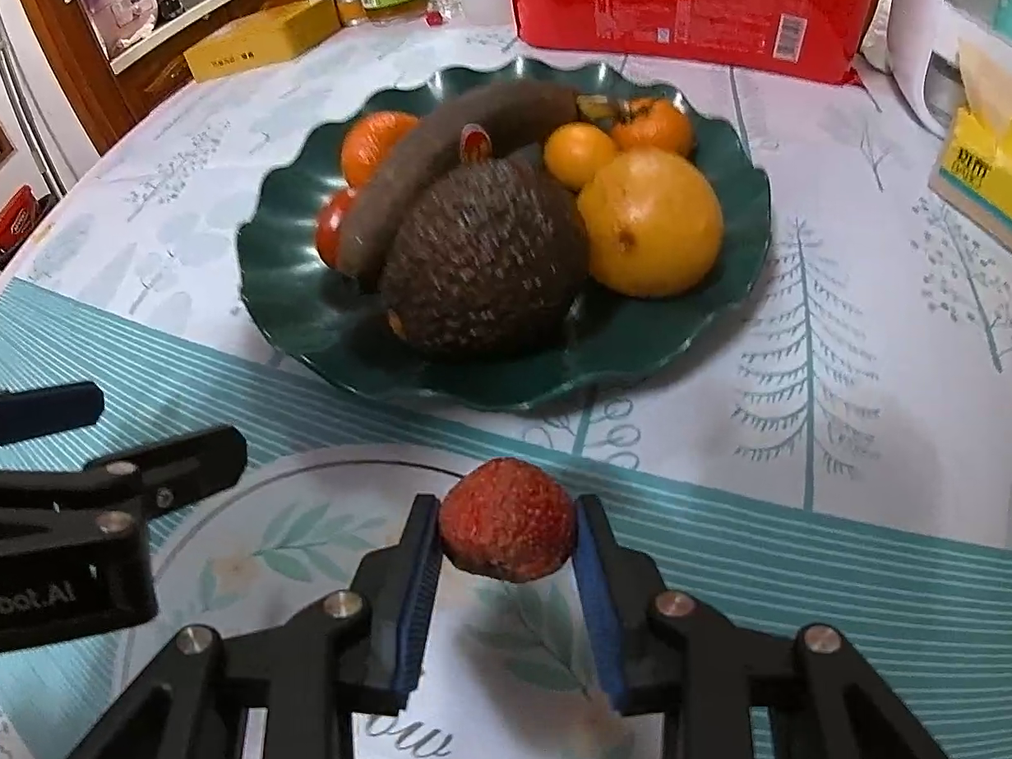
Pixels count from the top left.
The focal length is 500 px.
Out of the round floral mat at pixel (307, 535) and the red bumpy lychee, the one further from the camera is the round floral mat.
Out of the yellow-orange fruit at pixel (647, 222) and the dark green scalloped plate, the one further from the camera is the dark green scalloped plate.
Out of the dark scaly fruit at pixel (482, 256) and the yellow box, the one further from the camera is the yellow box.
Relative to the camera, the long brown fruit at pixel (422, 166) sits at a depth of 17.3 centimeters.
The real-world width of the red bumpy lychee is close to 3.1 centimeters.
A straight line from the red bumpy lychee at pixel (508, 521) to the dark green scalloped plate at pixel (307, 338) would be 11.0 centimeters long.
